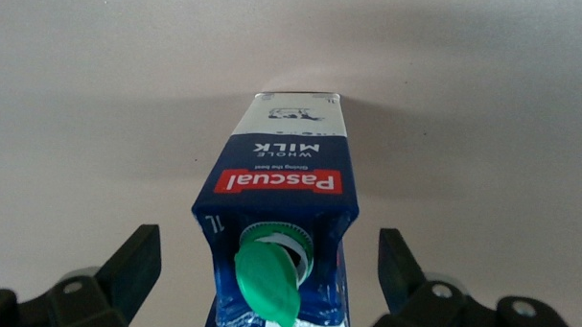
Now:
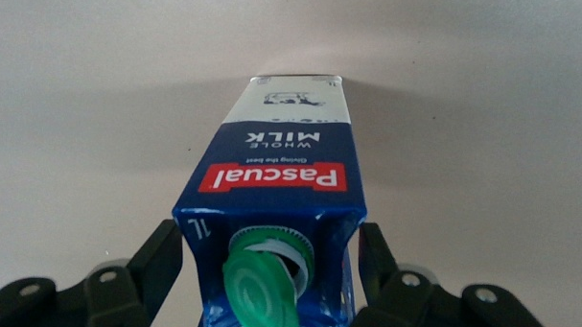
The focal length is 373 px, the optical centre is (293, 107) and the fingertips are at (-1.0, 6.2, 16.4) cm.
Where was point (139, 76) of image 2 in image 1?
[152, 90]
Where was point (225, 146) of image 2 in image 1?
[236, 154]
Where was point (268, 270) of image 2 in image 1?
[275, 259]
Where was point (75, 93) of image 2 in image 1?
[90, 105]
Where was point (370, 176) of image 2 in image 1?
[365, 187]
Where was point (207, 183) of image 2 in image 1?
[221, 185]
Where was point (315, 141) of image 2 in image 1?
[315, 151]
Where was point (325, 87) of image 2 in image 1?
[324, 104]
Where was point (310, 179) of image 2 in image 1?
[310, 183]
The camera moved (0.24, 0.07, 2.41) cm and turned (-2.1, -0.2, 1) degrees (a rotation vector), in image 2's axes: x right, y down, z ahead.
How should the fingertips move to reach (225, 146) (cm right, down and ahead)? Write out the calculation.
Same point in image 1: (236, 154)
Lens distortion: small
Corrected for the turn = (236, 154) rotated by (2.1, 0.2, -1) degrees = (238, 141)
Parallax in x = 238 - 225 = 13 px
Pixels from centre = 238 - 293 = -55 px
Depth = (focal length · move right - pixels from centre · move ahead) / parallax = (373 · 0.24 - (-55) · 2.41) / 13 = (89.52 - (-132.55)) / 13 = 222.07 / 13 = 17.1 cm
Right of the camera = (x - centre x) · depth / focal length = (225 - 293) · 17.1 / 373 = -3.1 cm
Down from the camera = (y - centre y) · depth / focal length = (146 - 107) · 17.1 / 373 = 1.8 cm
Offset = (right, down, depth) - fingertips = (-3.1, 1.8, 17.1) - (-1.0, 6.2, 16.4) = (-2.1, -4.4, 0.7) cm
Between the fingers? no
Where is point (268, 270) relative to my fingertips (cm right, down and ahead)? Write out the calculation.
Same point in image 1: (275, 259)
Lens distortion: small
Corrected for the turn = (275, 259) rotated by (2.1, 0.2, -1) degrees = (279, 244)
Parallax in y = 244 - 270 = -26 px
Pixels from centre = 244 - 107 = 137 px
Depth = (focal length · move down - pixels from centre · move ahead) / parallax = (373 · 0.07 - 137 · 2.41) / (-26) = (26.11 - 330.17) / (-26) = -304.06 / (-26) = 11.7 cm
Right of the camera = (x - centre x) · depth / focal length = (268 - 293) · 11.7 / 373 = -0.8 cm
Down from the camera = (y - centre y) · depth / focal length = (270 - 107) · 11.7 / 373 = 5.1 cm
Offset = (right, down, depth) - fingertips = (-0.8, 5.1, 11.7) - (-1.0, 6.2, 16.4) = (0.2, -1.1, -4.7) cm
Between the fingers? maybe
